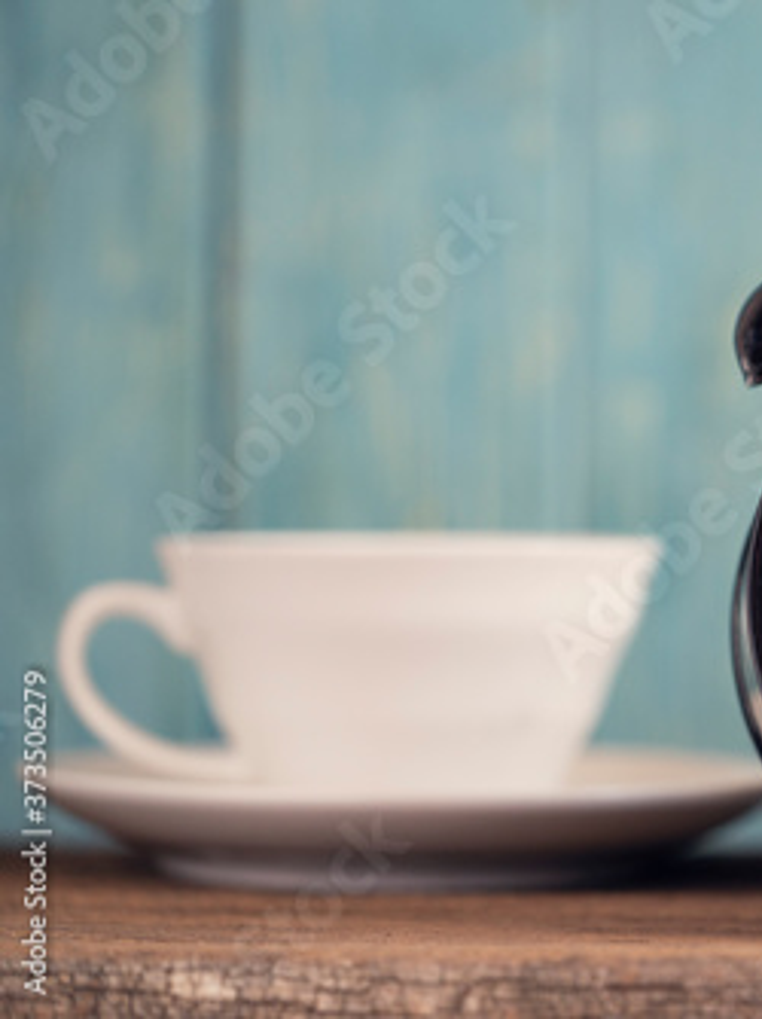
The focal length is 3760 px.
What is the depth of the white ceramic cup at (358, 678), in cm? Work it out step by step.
Opposite edges: (56, 659), (623, 659)
Real span: about 10.6 cm
Apparent span = 623 - 56 = 567 px
Depth = focal length * real span / apparent span = 3760 * 10.6 / 567 = 70.3 cm
